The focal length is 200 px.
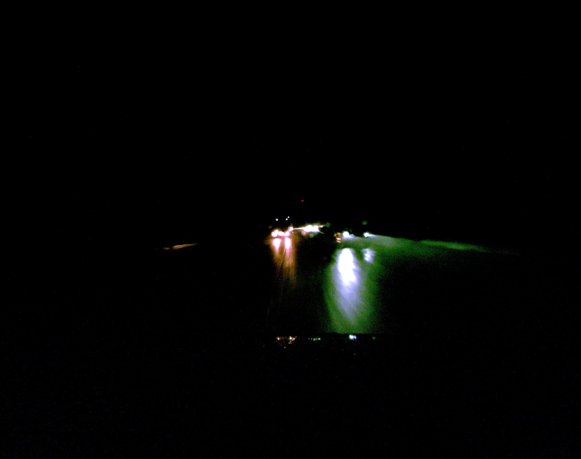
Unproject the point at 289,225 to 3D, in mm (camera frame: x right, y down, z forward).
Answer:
(-366, -1174, 37962)

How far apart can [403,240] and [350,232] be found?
558cm

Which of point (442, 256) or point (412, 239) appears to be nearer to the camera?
point (442, 256)

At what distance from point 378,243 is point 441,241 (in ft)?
27.1

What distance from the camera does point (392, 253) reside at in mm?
12500

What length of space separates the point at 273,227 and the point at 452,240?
1718 inches

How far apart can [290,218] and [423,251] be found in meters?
30.2

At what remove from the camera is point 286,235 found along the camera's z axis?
37.7 metres

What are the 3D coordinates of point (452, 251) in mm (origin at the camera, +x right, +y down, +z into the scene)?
(8305, 1008, 10546)

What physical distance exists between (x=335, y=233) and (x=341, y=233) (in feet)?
1.92

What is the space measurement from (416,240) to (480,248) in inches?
185

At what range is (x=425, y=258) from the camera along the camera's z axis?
33.9ft

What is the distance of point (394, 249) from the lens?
14.6 meters

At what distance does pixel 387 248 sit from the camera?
51.0ft

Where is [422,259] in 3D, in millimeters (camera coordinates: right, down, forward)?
(6407, 1360, 9973)

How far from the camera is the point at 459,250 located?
1013 cm

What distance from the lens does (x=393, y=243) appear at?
54.3 feet

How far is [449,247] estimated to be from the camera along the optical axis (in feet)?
35.2

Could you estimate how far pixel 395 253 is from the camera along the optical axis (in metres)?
12.5
